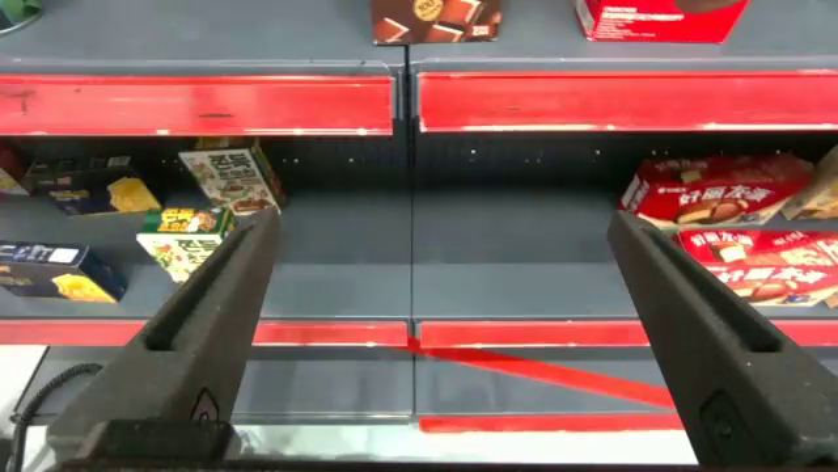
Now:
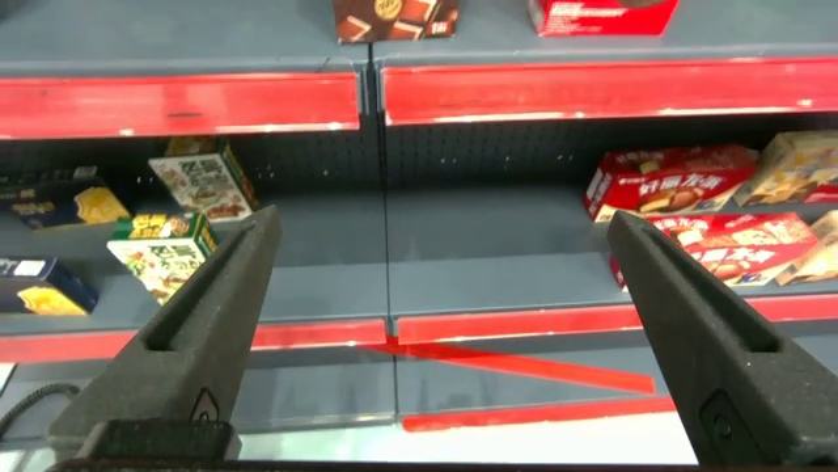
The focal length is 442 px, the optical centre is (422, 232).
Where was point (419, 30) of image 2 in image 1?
[459, 33]
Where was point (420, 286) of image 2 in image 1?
[444, 290]
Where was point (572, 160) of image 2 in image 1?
[610, 166]
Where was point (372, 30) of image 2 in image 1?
[410, 32]
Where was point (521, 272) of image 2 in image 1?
[549, 280]
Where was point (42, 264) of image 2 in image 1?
[75, 252]
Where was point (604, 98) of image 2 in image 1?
[653, 110]
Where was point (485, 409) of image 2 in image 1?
[503, 415]
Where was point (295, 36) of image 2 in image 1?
[329, 36]
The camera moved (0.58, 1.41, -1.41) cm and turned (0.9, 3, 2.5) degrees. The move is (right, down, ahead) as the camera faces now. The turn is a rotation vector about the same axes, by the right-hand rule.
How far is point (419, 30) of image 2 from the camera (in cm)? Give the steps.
In image 1: (459, 33)
Lens distortion: small
Corrected for the turn = (459, 33) rotated by (-0.9, -3, -2.5) degrees = (427, 41)
Shift in y = 41 - 30 = 11 px
Pixels from centre = 41 - 232 = -191 px
Depth = (focal length · move down - pixels from centre · move ahead) / shift = (442 · 1.41 - (-191) · (-1.41)) / 11 = (623.22 - 269.31) / 11 = 353.91 / 11 = 32.2 cm
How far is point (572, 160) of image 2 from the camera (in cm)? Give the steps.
In image 1: (610, 166)
Lens distortion: small
Corrected for the turn = (610, 166) rotated by (-0.9, -3, -2.5) degrees = (580, 167)
Shift in x = 580 - 572 = 8 px, too small to triangulate
Depth by eye ≈ 82.0 cm
